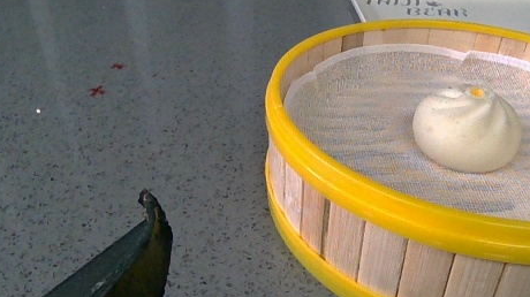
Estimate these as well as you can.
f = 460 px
how far do I still have to push forward to be even with the steamer basket @ (457, 278)
(in centimetres) Answer in a sentence.
That'd be 4.5 centimeters.
lateral offset of the steamer basket @ (457, 278) from the gripper fingers? (in centimetres) Tell me briefly.
4.4 centimeters to the right.
Up or down relative to the camera picture to get the arm pointing at the steamer basket @ (457, 278)? Tell me briefly.
Down, in its own frame.
